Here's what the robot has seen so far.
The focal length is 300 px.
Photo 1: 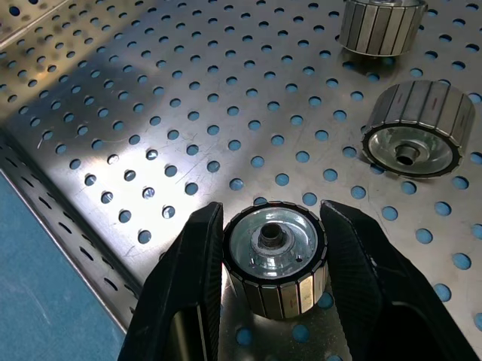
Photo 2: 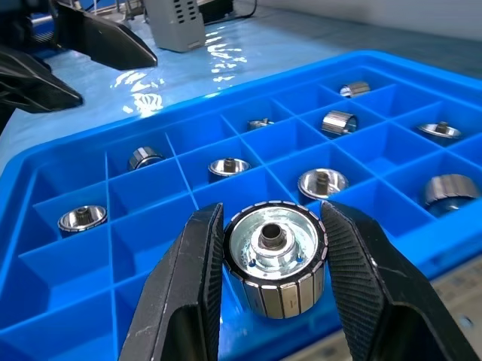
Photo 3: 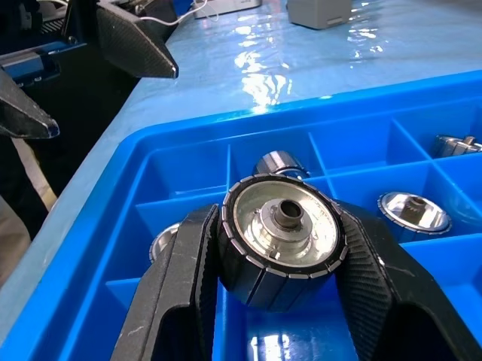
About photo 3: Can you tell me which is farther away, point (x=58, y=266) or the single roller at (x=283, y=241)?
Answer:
Looks like point (x=58, y=266).
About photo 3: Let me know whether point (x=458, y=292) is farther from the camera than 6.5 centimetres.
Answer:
Yes.
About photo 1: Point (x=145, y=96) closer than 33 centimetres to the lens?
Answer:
Yes.
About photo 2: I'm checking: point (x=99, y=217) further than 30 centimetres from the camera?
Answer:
No.
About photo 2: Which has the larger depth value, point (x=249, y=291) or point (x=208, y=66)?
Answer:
It's point (x=208, y=66).
